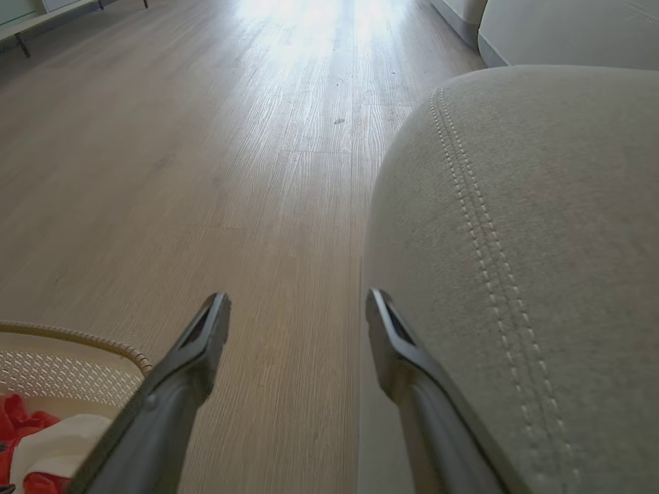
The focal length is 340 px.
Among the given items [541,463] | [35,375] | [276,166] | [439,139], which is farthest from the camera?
[276,166]

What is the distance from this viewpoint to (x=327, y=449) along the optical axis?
15.85 inches

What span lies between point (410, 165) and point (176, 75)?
1.256 meters

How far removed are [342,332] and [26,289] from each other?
54.2 centimetres

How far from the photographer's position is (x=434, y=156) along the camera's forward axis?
0.833 feet

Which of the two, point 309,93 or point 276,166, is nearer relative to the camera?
point 276,166

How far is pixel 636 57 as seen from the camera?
0.589 meters

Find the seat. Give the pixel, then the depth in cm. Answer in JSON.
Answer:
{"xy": [576, 241], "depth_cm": 15.3}

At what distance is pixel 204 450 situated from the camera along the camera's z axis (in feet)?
1.279

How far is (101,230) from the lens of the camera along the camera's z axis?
0.638m

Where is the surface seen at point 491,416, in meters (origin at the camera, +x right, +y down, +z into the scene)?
(0.057, 0.060, 0.125)

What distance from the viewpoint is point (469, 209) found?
195 millimetres

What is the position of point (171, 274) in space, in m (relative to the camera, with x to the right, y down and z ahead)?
(-0.272, 0.048, 0.569)

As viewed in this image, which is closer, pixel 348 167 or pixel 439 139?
pixel 439 139

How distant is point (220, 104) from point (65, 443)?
972mm

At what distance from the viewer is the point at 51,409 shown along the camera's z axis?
0.357 meters

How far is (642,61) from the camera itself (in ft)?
1.892

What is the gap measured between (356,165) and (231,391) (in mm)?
577
